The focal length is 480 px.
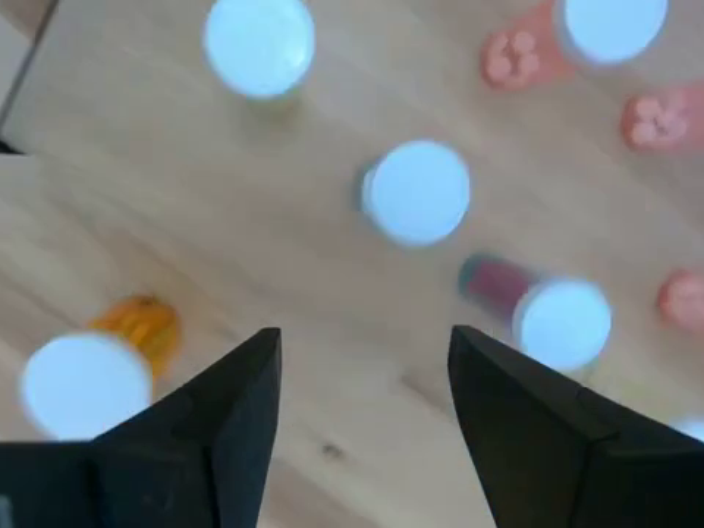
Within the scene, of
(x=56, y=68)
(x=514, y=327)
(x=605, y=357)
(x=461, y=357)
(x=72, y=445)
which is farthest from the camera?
(x=605, y=357)

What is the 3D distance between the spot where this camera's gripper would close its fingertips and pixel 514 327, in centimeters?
5.4

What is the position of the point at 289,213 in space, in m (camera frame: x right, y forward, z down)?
(-0.025, 0.185, -0.020)

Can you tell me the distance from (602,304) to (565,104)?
0.089 meters

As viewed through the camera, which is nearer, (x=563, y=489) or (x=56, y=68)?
(x=563, y=489)

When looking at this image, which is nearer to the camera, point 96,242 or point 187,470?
point 187,470

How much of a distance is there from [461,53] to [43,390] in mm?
198

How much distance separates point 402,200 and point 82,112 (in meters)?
0.125

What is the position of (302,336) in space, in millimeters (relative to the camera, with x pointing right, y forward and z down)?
(-26, 243, 37)

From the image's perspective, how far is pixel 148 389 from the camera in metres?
0.173

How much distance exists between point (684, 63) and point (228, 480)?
21.8cm

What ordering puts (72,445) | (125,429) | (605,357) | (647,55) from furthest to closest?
(605,357), (647,55), (125,429), (72,445)

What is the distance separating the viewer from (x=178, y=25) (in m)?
0.166

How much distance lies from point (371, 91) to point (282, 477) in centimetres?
20.3

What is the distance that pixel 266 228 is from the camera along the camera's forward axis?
0.185 m

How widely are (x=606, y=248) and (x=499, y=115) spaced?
72mm

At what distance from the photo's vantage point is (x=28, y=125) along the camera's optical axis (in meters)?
0.166

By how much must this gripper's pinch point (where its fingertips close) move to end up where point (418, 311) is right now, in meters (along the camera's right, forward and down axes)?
(0.024, 0.090, 0.001)

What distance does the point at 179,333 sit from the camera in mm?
234

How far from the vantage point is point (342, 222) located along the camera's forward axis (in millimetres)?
188

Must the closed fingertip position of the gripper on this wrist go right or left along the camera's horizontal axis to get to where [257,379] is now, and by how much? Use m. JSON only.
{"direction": "left", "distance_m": 0.019}

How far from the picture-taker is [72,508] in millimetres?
35

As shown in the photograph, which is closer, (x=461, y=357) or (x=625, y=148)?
(x=461, y=357)

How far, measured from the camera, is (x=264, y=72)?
115 millimetres

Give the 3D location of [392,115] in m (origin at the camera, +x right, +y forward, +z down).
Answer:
(0.015, 0.181, -0.056)

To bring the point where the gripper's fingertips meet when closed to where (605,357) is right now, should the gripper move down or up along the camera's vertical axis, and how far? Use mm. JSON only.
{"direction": "down", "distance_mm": 21}

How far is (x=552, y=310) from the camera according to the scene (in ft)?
0.452
